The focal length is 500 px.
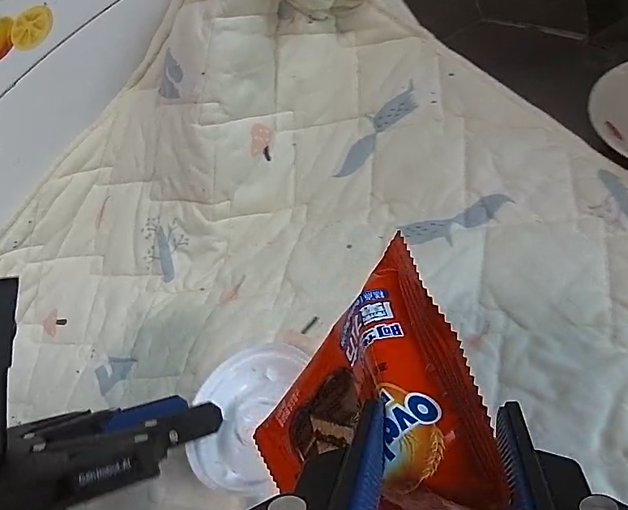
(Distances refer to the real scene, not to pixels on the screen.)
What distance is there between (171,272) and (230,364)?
13.9 centimetres

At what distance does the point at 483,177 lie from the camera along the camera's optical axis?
322 mm

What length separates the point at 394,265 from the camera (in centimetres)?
13.5

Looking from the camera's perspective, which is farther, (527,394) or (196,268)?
(196,268)

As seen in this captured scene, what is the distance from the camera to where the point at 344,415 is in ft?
0.437

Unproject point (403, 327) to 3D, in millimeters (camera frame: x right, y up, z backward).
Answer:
(22, -18, -124)

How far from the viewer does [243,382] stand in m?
0.303

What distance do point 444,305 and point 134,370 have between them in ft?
0.828

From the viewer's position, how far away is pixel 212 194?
39.7cm

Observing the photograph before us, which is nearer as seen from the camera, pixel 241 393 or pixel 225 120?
pixel 241 393

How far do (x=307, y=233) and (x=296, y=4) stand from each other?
0.606 ft

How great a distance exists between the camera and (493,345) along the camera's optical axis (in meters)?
0.249

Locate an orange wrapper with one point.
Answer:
(390,388)

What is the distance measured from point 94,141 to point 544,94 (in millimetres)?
415

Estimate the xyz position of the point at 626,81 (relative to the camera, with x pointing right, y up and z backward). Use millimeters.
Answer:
(241, 147, -325)

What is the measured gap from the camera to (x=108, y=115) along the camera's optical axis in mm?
430

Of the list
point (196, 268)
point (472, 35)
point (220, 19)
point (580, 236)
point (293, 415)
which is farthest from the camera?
point (472, 35)

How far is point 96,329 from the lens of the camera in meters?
0.429
